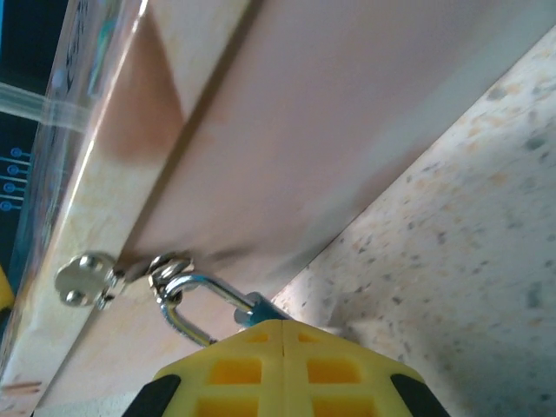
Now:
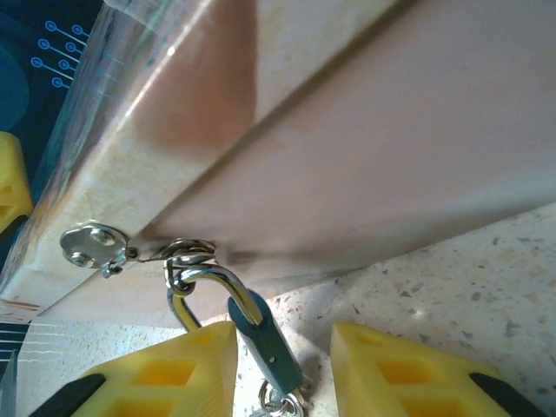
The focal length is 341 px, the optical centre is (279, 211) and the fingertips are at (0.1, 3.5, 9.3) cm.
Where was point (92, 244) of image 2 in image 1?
[83, 275]
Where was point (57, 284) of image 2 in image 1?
[57, 342]
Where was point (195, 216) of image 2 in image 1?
[165, 226]
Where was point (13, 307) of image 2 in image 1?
[15, 393]
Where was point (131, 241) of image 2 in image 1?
[116, 263]
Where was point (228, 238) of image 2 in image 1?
[199, 242]
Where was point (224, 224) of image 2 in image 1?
[191, 229]
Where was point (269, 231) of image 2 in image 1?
[229, 226]
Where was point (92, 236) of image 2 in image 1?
[82, 267]
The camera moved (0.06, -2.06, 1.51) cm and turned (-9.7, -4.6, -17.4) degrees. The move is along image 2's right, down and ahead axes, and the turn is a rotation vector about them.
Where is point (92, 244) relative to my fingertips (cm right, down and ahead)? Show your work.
In image 1: (83, 275)
Lens distortion: small
Corrected for the turn = (83, 275) rotated by (9.7, 4.6, 17.4) degrees = (117, 161)
Shift in y = 161 - 244 = -83 px
Pixels from centre = 161 - 211 = -50 px
Depth = (focal length × move down - pixels from centre × move ahead) / shift = (341 × (-2.06) - (-50) × 1.51) / (-83) = (-702.46 - (-75.5)) / (-83) = -626.96 / (-83) = 7.6 cm
Right of the camera = (x - centre x) × depth / focal length = (92 - 279) × 7.6 / 341 = -4.2 cm
Down from the camera = (y - centre y) × depth / focal length = (244 - 211) × 7.6 / 341 = 0.7 cm
Offset = (right, down, depth) - fingertips = (-4.2, 0.7, 7.6) - (0.1, 3.5, 9.3) = (-4.3, -2.8, -1.7) cm
Would closing now pinch that exact spot? no
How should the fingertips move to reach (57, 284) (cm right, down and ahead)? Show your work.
In image 1: (57, 342)
Lens distortion: small
Corrected for the turn = (57, 342) rotated by (9.7, 4.6, 17.4) degrees = (82, 214)
Shift in y = 214 - 284 = -70 px
Pixels from centre = 214 - 211 = 3 px
Depth = (focal length × move down - pixels from centre × move ahead) / shift = (341 × (-2.06) - 3 × 1.51) / (-70) = (-702.46 - 4.53) / (-70) = -706.99 / (-70) = 10.1 cm
Right of the camera = (x - centre x) × depth / focal length = (57 - 279) × 10.1 / 341 = -6.6 cm
Down from the camera = (y - centre y) × depth / focal length = (284 - 211) × 10.1 / 341 = 2.2 cm
Offset = (right, down, depth) - fingertips = (-6.6, 2.2, 10.1) - (0.1, 3.5, 9.3) = (-6.7, -1.3, 0.8) cm
Would closing now pinch that exact spot? no
